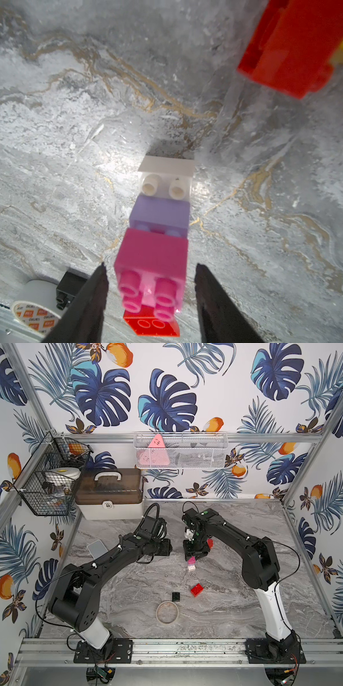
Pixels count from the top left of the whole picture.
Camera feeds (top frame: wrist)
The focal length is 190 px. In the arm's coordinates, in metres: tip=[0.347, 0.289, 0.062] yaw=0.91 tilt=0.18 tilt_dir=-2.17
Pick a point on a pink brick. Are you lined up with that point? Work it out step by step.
Pink brick: at (154, 261)
Going straight down, the gripper lands at: (154, 277)
Error right in the picture ≈ 0.001 m
Error up in the picture ≈ 0.018 m
Picture right, in the arm's axes = (cos(yaw), sin(yaw)) = (cos(0.91), sin(0.91)) = (0.614, 0.790)
Picture up, in the arm's axes = (-sin(yaw), cos(yaw)) = (-0.790, 0.614)
Move = error right × picture right + error up × picture up = 0.001 × (0.614, 0.790) + 0.018 × (-0.790, 0.614) = (-0.014, 0.012) m
Goal = tip + move = (0.347, 0.289) + (-0.014, 0.012) = (0.333, 0.301) m
Distance to move = √((-0.014)² + 0.012²) = 0.018 m
Lined up (within 0.02 m)? 0.018 < 0.02, so yes
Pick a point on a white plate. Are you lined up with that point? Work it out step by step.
White plate: at (166, 178)
Going straight down, the gripper lands at: (154, 277)
Error right in the picture ≈ 0.001 m
Error up in the picture ≈ 0.035 m
Picture right, in the arm's axes = (cos(yaw), sin(yaw)) = (cos(0.91), sin(0.91)) = (0.614, 0.790)
Picture up, in the arm's axes = (-sin(yaw), cos(yaw)) = (-0.790, 0.614)
Move = error right × picture right + error up × picture up = 0.001 × (0.614, 0.790) + 0.035 × (-0.790, 0.614) = (-0.027, 0.022) m
Goal = tip + move = (0.347, 0.289) + (-0.027, 0.022) = (0.320, 0.311) m
Distance to move = √((-0.027)² + 0.022²) = 0.035 m
Lined up (within 0.02 m)? 0.035 ≥ 0.02, so no
